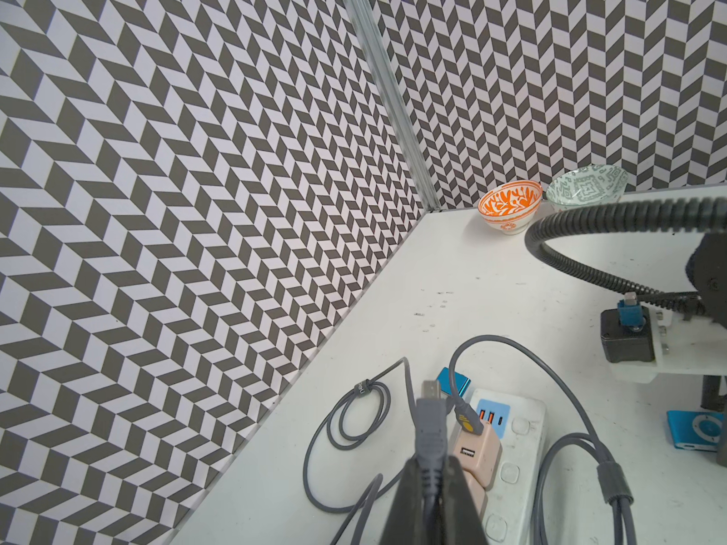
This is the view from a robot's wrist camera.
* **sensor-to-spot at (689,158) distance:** 0.423 metres.
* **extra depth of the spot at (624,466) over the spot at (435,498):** 0.146 metres.
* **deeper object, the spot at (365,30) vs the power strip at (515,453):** The spot at (365,30).
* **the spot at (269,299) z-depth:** 0.521 metres.
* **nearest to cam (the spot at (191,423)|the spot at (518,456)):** The spot at (518,456).
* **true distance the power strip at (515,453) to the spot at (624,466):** 0.091 metres.
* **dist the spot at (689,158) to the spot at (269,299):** 0.716 metres.
